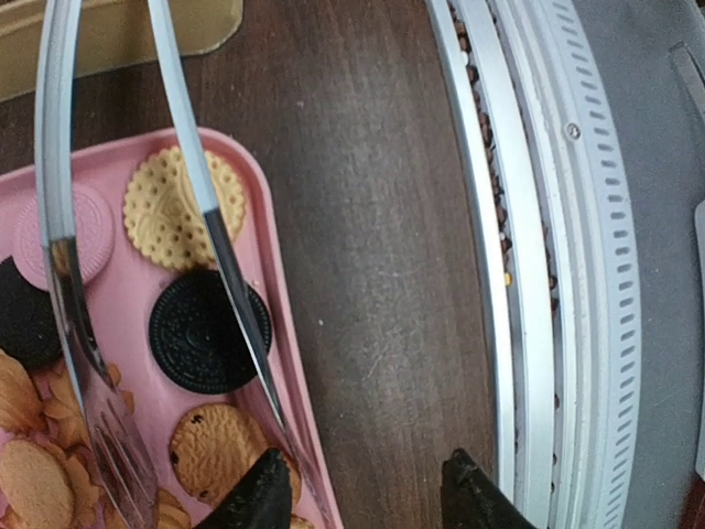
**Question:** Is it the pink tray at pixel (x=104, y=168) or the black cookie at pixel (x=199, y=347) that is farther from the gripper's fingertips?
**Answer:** The pink tray.

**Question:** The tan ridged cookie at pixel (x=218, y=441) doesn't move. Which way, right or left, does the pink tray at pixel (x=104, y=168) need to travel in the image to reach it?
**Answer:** Right.

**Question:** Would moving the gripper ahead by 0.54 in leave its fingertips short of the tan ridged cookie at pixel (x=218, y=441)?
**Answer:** Yes.

